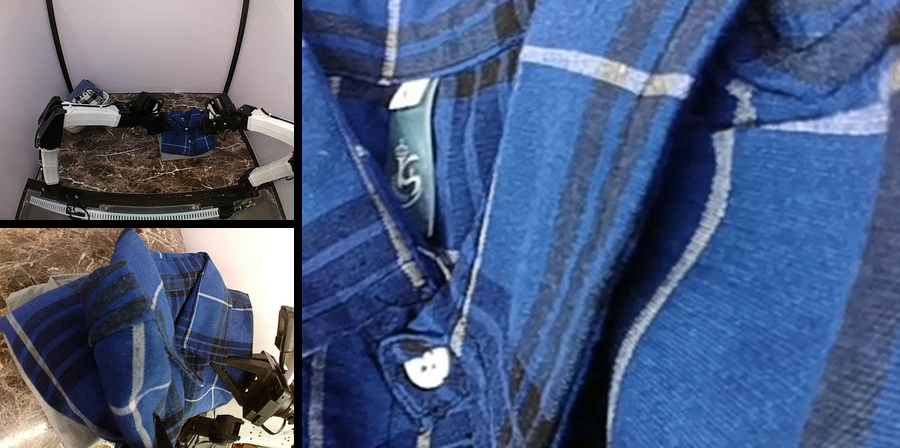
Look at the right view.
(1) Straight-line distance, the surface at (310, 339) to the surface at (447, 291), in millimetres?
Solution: About 37mm, straight-line.
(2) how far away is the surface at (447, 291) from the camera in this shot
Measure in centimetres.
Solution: Looks like 14.5cm.
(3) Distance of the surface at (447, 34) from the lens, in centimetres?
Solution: Looks like 14.5cm.
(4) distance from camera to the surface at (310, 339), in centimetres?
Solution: About 14.1cm from the camera.
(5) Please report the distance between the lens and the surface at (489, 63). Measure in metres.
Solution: 0.138m from the camera.
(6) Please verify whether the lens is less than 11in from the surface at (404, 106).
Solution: yep
